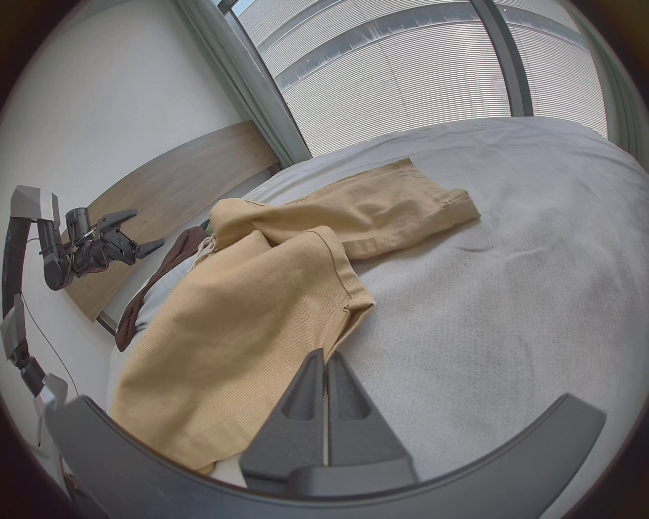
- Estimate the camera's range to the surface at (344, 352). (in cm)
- 9.2cm
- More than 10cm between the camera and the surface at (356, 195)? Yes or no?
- yes
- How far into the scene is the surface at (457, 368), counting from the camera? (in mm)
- 61mm
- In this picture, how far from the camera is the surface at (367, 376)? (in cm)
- 7.9cm
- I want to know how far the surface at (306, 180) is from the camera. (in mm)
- 515mm
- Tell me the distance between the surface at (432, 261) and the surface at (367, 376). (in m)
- 0.087m
